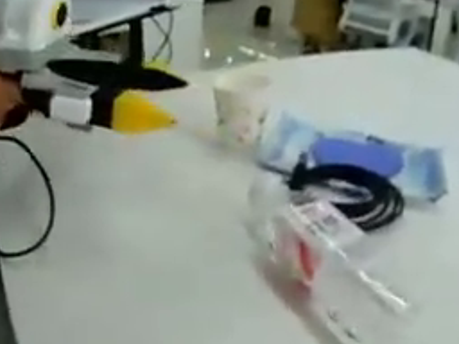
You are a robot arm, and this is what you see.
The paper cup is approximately 2.3 in in width.
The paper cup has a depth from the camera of 15.9 in.
